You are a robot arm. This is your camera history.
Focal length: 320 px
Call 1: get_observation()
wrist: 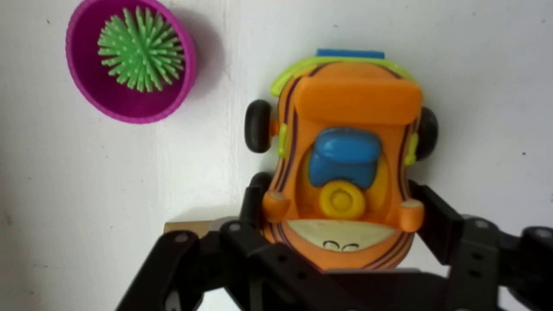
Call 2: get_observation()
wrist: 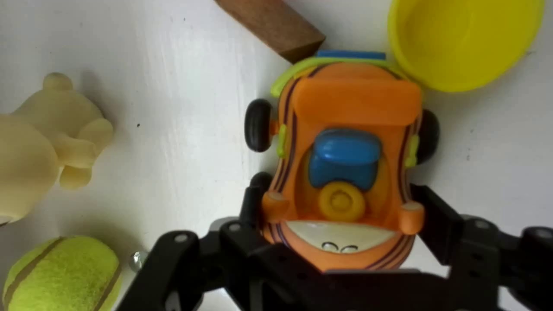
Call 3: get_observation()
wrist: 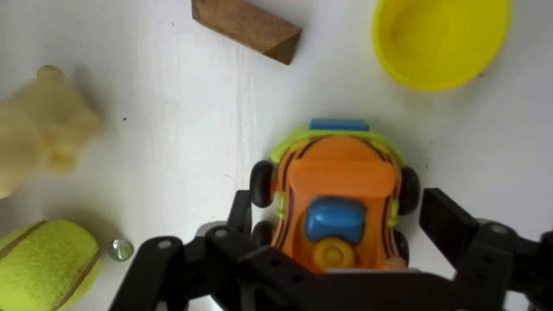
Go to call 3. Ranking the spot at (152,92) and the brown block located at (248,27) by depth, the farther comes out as the spot at (152,92).
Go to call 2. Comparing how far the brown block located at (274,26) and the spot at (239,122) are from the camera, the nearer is the brown block located at (274,26).
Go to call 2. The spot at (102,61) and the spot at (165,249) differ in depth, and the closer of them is the spot at (165,249).
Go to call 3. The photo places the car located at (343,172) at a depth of 15.5 cm.
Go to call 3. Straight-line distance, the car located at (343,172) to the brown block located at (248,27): 8.9 cm.
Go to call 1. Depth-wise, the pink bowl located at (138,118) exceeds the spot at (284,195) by 2.0 cm.
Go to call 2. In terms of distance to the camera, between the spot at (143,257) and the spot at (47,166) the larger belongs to the spot at (143,257).
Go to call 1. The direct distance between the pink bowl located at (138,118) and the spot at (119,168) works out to 6.4 cm.
